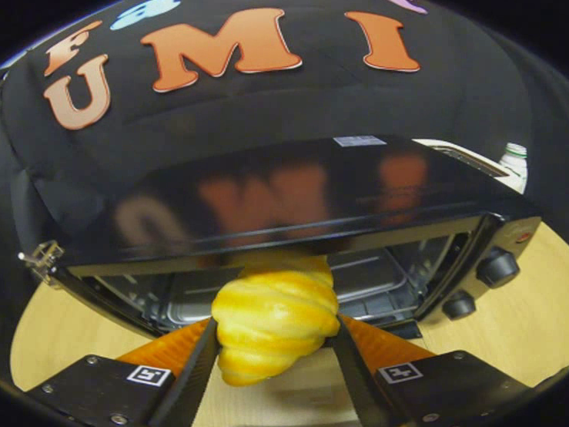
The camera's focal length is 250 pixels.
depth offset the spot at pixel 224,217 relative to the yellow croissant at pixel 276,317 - 3.6 cm.
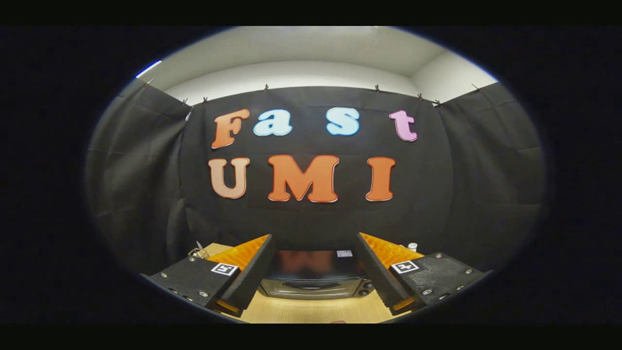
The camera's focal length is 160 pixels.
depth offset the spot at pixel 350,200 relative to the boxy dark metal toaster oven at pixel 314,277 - 47.3 cm.
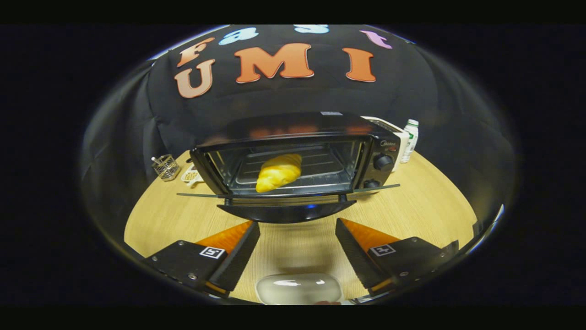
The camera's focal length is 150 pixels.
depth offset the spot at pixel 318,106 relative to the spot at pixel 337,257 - 48.6 cm.
